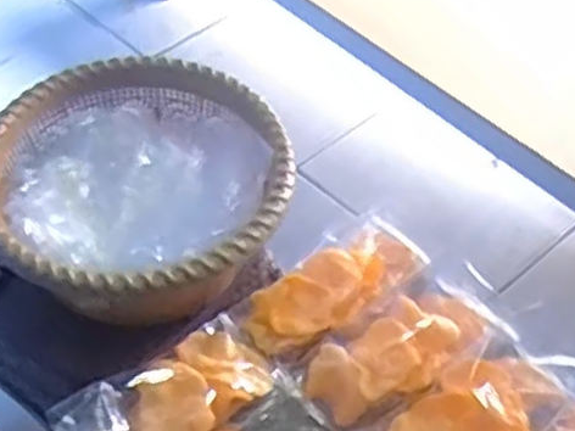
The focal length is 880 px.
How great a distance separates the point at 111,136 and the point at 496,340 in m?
0.395

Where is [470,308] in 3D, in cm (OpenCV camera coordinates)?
(15.9, 8.3, 79.8)

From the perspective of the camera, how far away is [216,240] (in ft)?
2.303

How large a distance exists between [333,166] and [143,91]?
2.641ft

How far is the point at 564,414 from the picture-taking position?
0.716m

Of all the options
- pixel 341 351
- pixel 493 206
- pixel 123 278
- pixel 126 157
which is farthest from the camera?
pixel 493 206

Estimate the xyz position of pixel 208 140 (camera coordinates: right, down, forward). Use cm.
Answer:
(-7.7, -7.1, 84.6)

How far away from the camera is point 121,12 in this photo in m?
1.920

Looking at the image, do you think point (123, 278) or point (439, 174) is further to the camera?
point (439, 174)

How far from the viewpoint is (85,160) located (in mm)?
813

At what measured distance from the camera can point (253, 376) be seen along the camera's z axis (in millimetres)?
731

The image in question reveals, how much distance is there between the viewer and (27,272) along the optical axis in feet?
2.168

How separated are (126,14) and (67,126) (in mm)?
1159

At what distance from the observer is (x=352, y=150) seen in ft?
5.410

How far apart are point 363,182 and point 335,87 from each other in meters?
0.465

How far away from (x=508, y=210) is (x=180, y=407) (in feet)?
3.332

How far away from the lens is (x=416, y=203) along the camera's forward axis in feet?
5.211

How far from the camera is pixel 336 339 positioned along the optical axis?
77.4cm

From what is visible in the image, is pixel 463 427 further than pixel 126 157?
No

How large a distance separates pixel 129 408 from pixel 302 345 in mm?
166

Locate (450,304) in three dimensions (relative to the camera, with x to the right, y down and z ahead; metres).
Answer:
(0.142, 0.080, 0.801)

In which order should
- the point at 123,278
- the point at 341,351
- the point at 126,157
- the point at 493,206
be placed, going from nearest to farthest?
the point at 123,278, the point at 341,351, the point at 126,157, the point at 493,206
